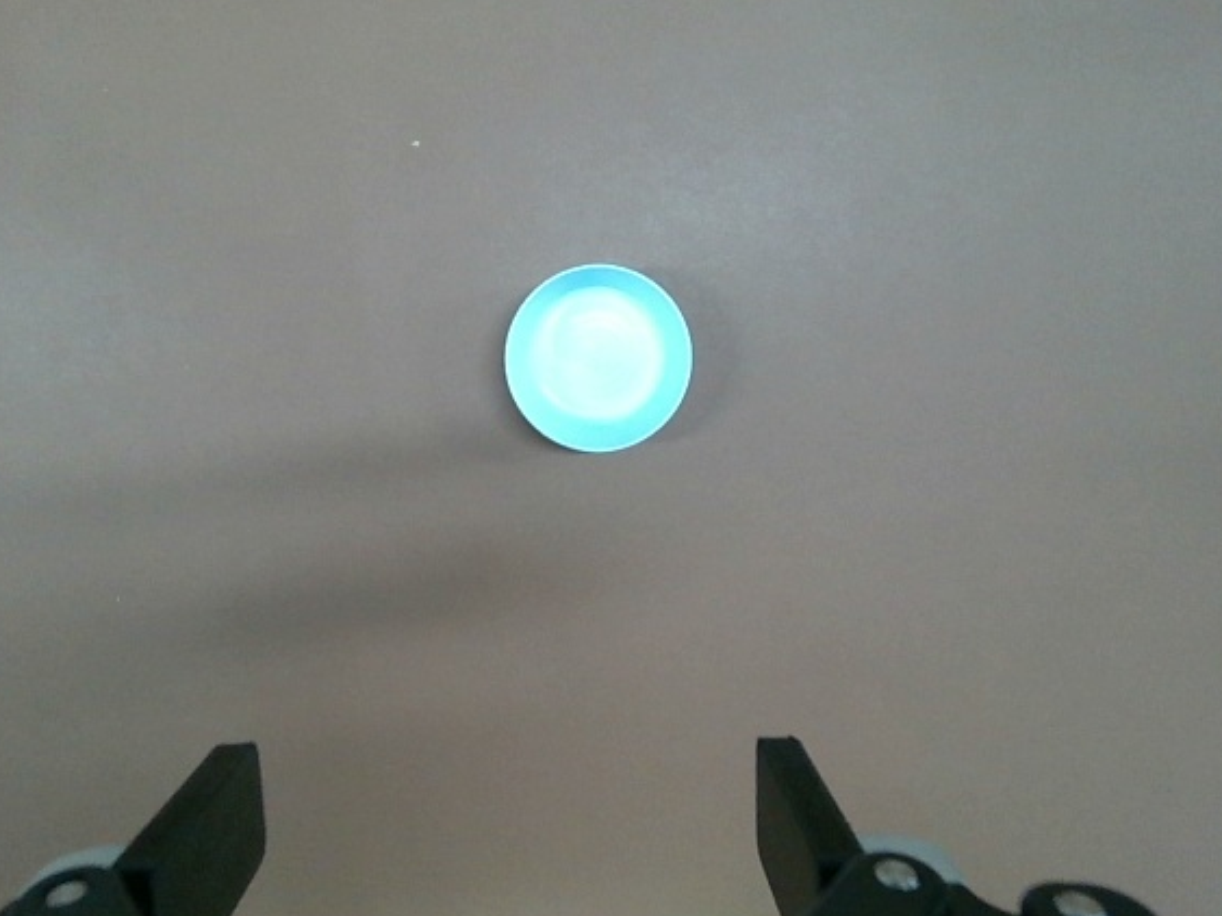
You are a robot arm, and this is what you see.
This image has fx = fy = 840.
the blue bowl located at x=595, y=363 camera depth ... 57 cm
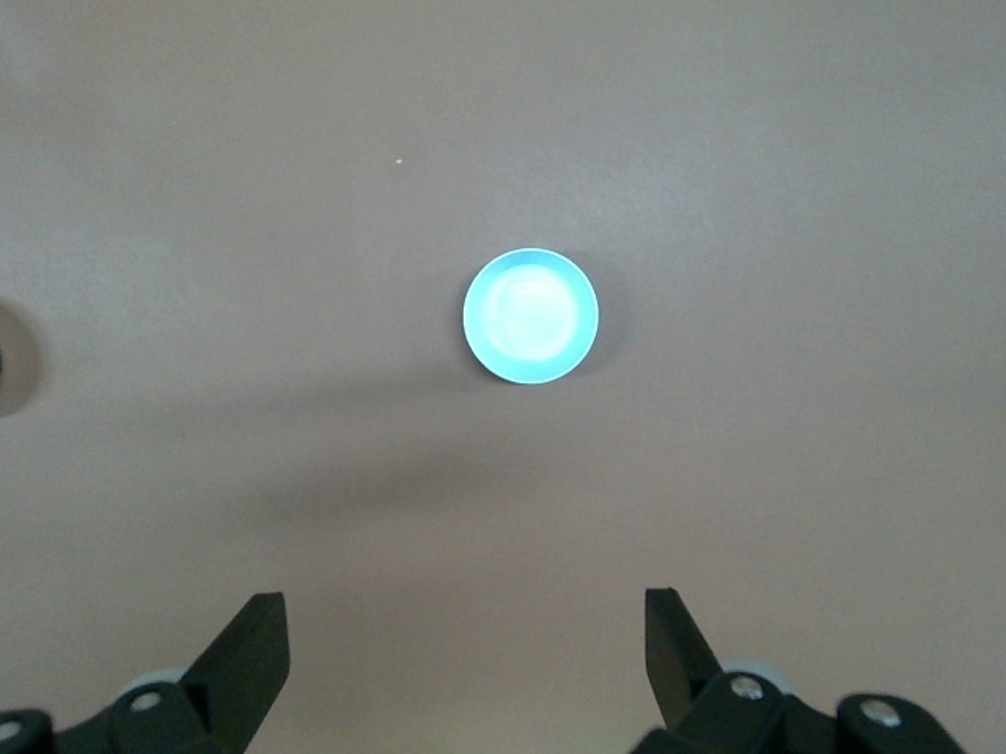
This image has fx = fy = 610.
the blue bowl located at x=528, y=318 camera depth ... 58 cm
